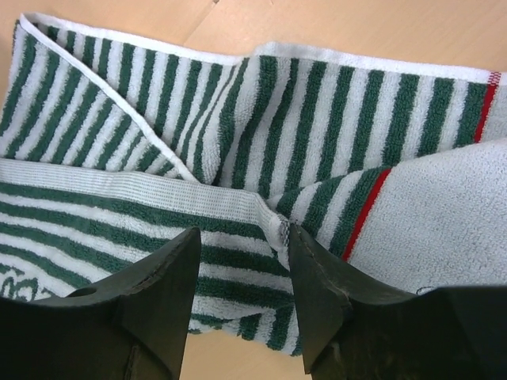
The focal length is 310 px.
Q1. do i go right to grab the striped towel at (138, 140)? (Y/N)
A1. N

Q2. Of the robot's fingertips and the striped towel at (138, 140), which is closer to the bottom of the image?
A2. the robot's fingertips

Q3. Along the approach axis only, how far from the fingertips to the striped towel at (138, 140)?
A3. around 7.3 cm

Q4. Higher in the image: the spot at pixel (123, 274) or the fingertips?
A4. the fingertips

